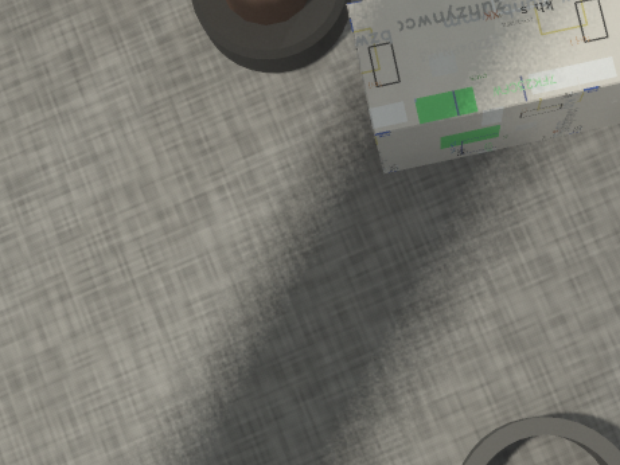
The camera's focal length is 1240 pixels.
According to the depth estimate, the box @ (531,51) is 58.9 cm from the camera.
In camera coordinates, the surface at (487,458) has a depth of 61.0 cm.
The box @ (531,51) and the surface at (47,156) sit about 28.4 cm from each other.
